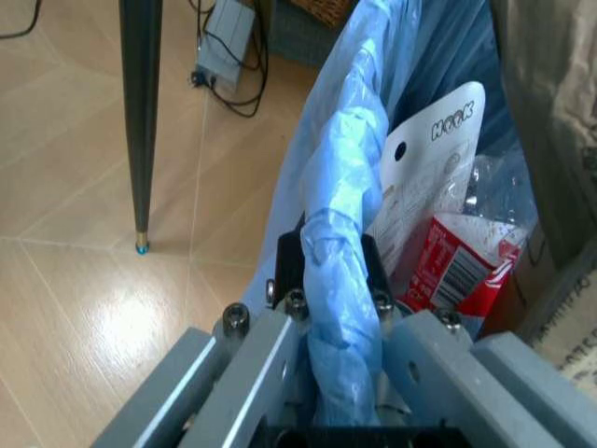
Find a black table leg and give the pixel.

[139, 120]

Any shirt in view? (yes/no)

No.

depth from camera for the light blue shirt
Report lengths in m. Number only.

Not in this picture.

